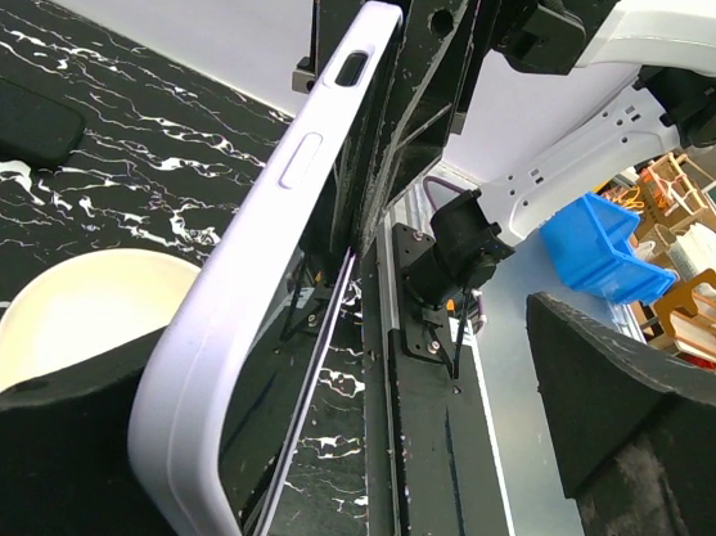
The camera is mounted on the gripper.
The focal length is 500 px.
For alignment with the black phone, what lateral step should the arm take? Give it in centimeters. Left: 32.5 centimeters.
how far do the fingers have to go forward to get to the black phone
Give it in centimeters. 27.3 centimeters.
